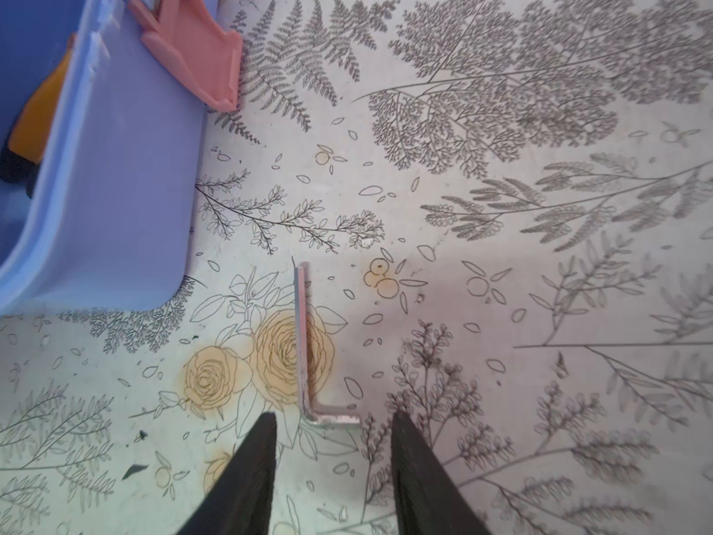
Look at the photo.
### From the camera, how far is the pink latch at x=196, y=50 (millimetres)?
About 145 mm from the camera.

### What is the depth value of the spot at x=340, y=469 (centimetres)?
I'd estimate 12.1 cm.

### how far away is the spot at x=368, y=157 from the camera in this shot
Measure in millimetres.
The camera is 151 mm from the spot at x=368, y=157.

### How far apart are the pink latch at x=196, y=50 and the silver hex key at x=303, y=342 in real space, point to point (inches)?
I'd say 5.8 in.

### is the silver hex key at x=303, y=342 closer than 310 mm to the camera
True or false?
true

